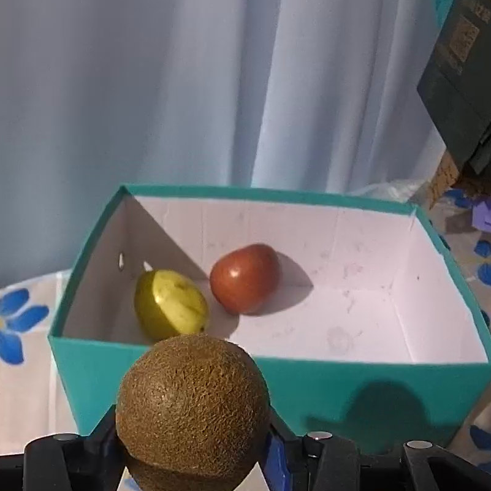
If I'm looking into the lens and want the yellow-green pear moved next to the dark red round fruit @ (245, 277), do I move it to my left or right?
left

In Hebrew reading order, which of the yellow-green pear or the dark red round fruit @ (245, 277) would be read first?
the dark red round fruit

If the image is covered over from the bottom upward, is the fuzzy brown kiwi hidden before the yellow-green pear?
yes

